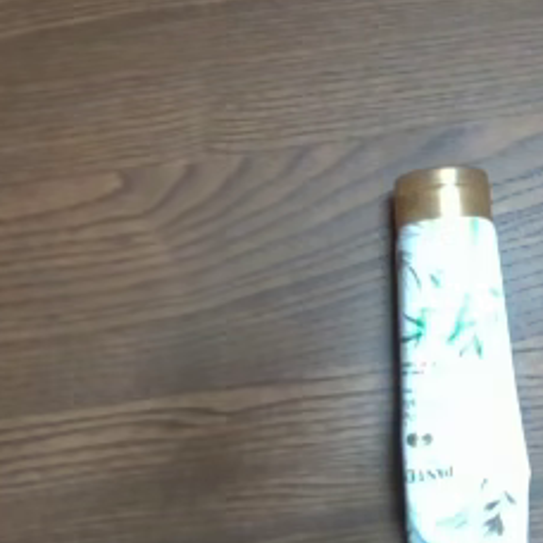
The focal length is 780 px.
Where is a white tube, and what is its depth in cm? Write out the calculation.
Pixel: (460, 415)
Edges: (404, 394), (515, 387)
Apparent size = sqrt((515 - 404)^2 + (394 - 387)^2) = 111 px
True size ≈ 5.3 cm
Distance = focal length * true size / apparent size = 780 * 5.3 / 111 = 37.2 cm
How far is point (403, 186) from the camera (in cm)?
38.8
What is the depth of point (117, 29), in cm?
42.1
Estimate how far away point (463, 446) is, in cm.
35.4
